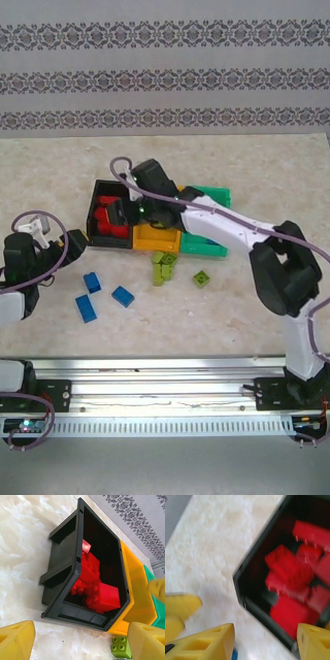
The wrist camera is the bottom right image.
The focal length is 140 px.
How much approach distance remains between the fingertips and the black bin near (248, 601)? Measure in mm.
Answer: 94
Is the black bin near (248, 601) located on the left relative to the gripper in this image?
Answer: yes
